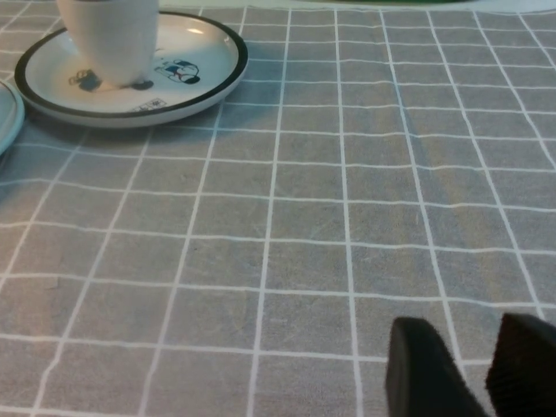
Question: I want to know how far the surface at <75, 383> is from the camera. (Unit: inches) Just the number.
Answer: 9.5

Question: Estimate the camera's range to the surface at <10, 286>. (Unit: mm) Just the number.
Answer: 284

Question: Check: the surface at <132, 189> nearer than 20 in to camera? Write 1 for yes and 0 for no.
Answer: 1

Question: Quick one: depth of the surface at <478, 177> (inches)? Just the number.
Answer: 13.9

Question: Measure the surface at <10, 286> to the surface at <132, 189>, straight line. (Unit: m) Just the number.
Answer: 0.096

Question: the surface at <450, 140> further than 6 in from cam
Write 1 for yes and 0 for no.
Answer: 1

